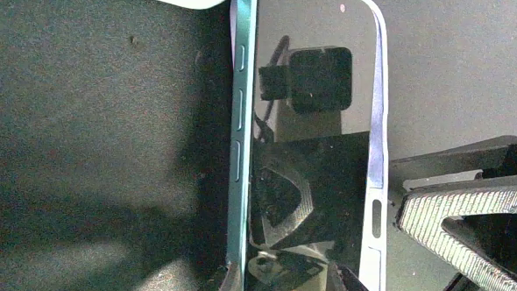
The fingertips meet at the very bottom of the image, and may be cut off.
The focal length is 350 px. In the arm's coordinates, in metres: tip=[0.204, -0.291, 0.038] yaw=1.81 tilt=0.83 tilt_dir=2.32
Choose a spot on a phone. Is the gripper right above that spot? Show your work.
Phone: at (302, 125)
Going straight down, the gripper lands at: (259, 273)
Gap right in the image ≈ 0.019 m
Gap up in the image ≈ 0.045 m
Image right, in the arm's axes = (cos(yaw), sin(yaw)) = (cos(1.81), sin(1.81)) = (-0.237, 0.972)
Image up, in the arm's axes = (-sin(yaw), cos(yaw)) = (-0.972, -0.237)
Move = gap right × image right + gap up × image up = 0.019 × (-0.237, 0.972) + 0.045 × (-0.972, -0.237) = (-0.048, 0.008) m
New position = tip + move = (0.204, -0.291) + (-0.048, 0.008) = (0.156, -0.283) m
Distance to move = √((-0.048)² + 0.008²) = 0.049 m
Lined up (within 0.02 m)? 0.049 ≥ 0.02, so no
